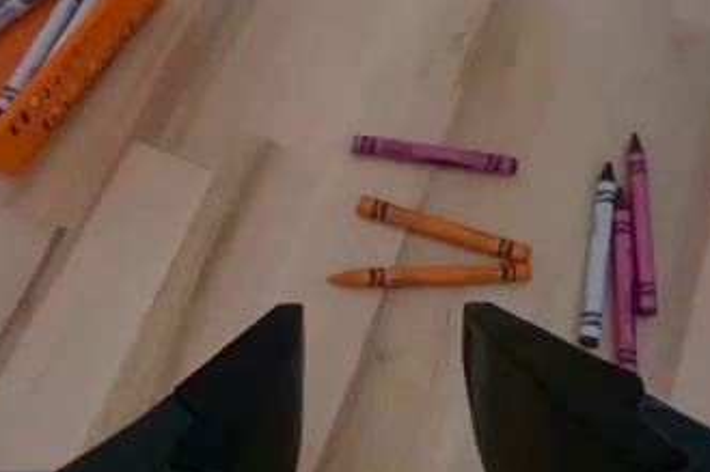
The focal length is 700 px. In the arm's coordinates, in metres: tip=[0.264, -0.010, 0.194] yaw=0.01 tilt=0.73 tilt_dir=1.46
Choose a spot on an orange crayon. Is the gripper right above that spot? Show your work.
Orange crayon: pixel (419, 223)
Where the gripper would land: (304, 436)
Gap right in the picture ≈ 0.051 m
Gap up in the picture ≈ 0.093 m
Picture right, in the arm's axes = (cos(yaw), sin(yaw)) = (cos(0.01), sin(0.01)) = (1.000, 0.010)
Picture up, in the arm's axes = (-sin(yaw), cos(yaw)) = (-0.010, 1.000)
Move = gap right * picture right + gap up * picture up = 0.051 * (1.000, 0.010) + 0.093 * (-0.010, 1.000) = (0.050, 0.094) m
Goal = tip + move = (0.264, -0.010) + (0.050, 0.094) = (0.314, 0.084) m
Distance to move = sqrt(0.050^2 + 0.094^2) = 0.106 m
Lined up (within 0.02 m)? 0.106 >= 0.02, so no
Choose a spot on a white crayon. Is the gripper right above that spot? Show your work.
White crayon: pixel (601, 236)
Where the gripper would land: (304, 436)
Gap right in the picture ≈ 0.138 m
Gap up in the picture ≈ 0.091 m
Picture right, in the arm's axes = (cos(yaw), sin(yaw)) = (cos(0.01), sin(0.01)) = (1.000, 0.010)
Picture up, in the arm's axes = (-sin(yaw), cos(yaw)) = (-0.010, 1.000)
Move = gap right * picture right + gap up * picture up = 0.138 * (1.000, 0.010) + 0.091 * (-0.010, 1.000) = (0.137, 0.092) m
Goal = tip + move = (0.264, -0.010) + (0.137, 0.092) = (0.401, 0.082) m
Distance to move = sqrt(0.137^2 + 0.092^2) = 0.165 m
Lined up (within 0.02 m)? 0.165 >= 0.02, so no
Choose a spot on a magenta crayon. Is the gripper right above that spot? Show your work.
Magenta crayon: pixel (372, 147)
Where the gripper would land: (304, 436)
Gap right in the picture ≈ 0.029 m
Gap up in the picture ≈ 0.131 m
Picture right, in the arm's axes = (cos(yaw), sin(yaw)) = (cos(0.01), sin(0.01)) = (1.000, 0.010)
Picture up, in the arm's axes = (-sin(yaw), cos(yaw)) = (-0.010, 1.000)
Move = gap right * picture right + gap up * picture up = 0.029 * (1.000, 0.010) + 0.131 * (-0.010, 1.000) = (0.028, 0.131) m
Goal = tip + move = (0.264, -0.010) + (0.028, 0.131) = (0.292, 0.121) m
Distance to move = sqrt(0.028^2 + 0.131^2) = 0.134 m
Lined up (within 0.02 m)? 0.134 >= 0.02, so no
